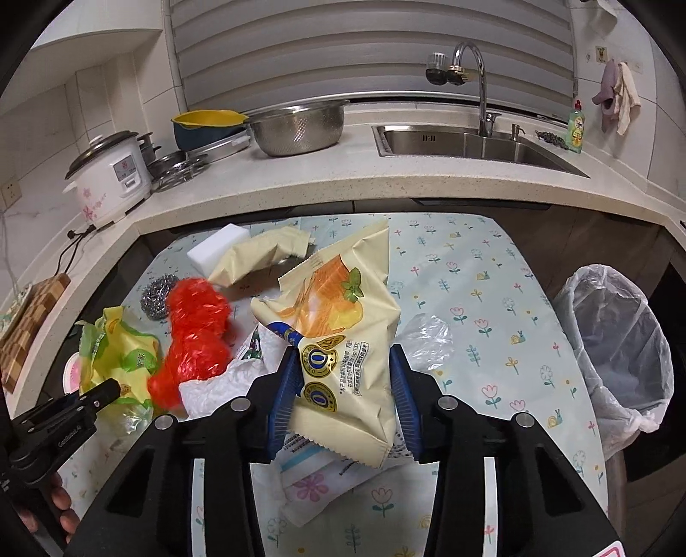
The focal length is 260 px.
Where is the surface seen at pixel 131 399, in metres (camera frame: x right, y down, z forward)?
(-0.206, 0.108, 0.178)

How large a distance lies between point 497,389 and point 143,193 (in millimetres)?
852

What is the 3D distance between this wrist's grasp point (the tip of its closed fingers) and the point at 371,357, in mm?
23

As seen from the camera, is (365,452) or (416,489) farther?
(416,489)

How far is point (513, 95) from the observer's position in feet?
2.231

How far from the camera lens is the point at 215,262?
377 millimetres

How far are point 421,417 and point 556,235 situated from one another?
607 mm

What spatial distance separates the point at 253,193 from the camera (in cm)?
42.7

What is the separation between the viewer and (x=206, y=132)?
62.9 centimetres

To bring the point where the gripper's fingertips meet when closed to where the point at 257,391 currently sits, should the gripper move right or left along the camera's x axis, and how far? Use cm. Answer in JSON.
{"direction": "left", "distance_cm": 3.2}

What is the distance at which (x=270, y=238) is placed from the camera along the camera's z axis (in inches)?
12.27

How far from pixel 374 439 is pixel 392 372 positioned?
3.0cm

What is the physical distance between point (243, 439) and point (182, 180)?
0.779 metres

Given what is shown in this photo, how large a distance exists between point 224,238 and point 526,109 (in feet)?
3.885

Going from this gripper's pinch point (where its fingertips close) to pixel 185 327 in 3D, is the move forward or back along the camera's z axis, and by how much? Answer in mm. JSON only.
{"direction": "forward", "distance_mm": 84}

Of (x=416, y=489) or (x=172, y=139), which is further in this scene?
(x=172, y=139)

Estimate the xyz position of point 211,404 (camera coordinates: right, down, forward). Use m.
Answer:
(-0.087, 0.076, 0.147)

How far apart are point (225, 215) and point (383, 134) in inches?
20.24

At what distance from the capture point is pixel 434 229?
39.0cm

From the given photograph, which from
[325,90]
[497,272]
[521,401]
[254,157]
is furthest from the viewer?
[325,90]

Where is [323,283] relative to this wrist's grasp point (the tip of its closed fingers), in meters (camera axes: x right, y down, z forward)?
(-0.012, -0.039, 0.016)

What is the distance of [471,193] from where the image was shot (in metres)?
0.402

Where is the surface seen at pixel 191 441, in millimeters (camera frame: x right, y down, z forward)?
(-47, 47, 62)

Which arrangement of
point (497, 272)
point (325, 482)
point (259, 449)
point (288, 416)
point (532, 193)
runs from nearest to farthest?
point (259, 449) → point (288, 416) → point (325, 482) → point (497, 272) → point (532, 193)

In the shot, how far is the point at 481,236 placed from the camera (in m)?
0.365

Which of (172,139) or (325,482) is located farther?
(172,139)

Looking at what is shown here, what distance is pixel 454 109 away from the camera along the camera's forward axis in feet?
2.445
